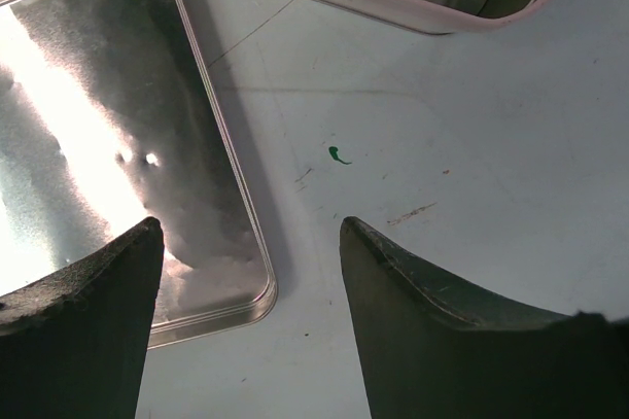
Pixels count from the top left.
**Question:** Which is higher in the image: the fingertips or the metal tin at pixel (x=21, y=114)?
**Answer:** the metal tin at pixel (x=21, y=114)

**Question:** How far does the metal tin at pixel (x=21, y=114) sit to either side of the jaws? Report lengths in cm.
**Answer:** left: 11.1 cm

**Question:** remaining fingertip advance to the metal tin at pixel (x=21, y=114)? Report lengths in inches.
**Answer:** ~3.0 in

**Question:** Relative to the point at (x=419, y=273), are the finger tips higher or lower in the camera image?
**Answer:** higher

